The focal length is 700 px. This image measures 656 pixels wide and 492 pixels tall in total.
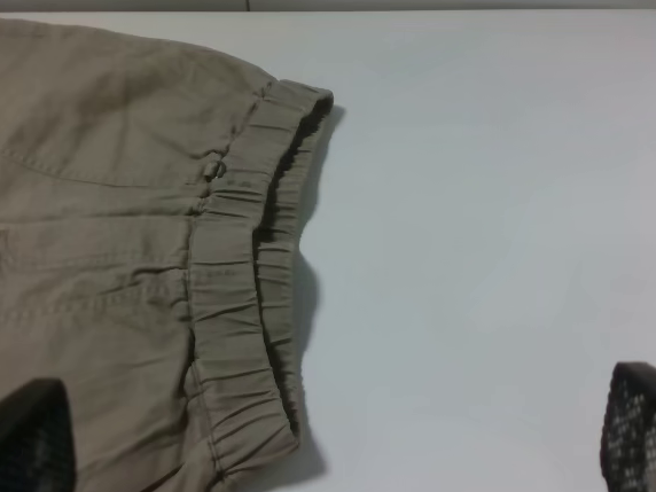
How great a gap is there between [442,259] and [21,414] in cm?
41.2

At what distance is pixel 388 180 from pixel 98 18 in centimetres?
35.9

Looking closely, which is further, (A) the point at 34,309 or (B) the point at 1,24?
(B) the point at 1,24

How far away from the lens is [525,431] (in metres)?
0.41

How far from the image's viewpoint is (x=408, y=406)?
0.42 m

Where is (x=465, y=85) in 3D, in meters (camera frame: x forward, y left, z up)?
(0.622, -0.121, 0.142)

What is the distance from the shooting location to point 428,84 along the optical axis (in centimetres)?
62.3

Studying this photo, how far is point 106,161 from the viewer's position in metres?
0.55

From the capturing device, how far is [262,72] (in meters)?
0.62

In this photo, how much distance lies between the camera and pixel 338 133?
578mm

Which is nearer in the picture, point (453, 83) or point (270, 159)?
point (270, 159)

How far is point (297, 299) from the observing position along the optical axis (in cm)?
46.7

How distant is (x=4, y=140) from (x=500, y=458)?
440 mm

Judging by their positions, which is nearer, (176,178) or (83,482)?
(83,482)

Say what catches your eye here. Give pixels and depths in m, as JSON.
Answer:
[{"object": "waistband", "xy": [242, 309], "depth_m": 0.432}]

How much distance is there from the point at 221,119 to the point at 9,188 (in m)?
0.17

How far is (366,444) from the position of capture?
401 millimetres

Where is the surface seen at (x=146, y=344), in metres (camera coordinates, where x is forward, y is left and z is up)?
(0.431, 0.112, -0.061)
